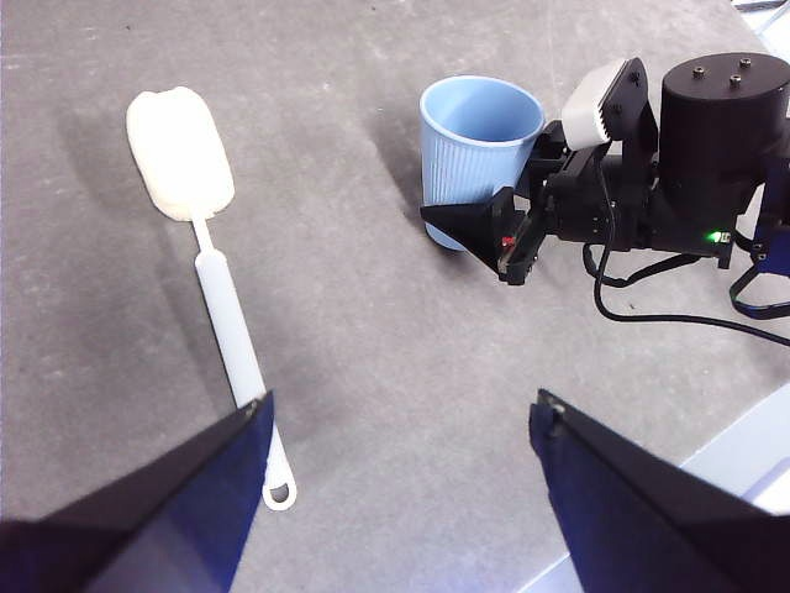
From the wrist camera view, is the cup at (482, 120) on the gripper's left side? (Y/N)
N
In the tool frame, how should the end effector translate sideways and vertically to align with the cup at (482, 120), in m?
right by 0.058 m, up by 0.049 m
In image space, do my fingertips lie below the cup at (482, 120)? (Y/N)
Y
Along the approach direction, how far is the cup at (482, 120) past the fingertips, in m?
0.323 m
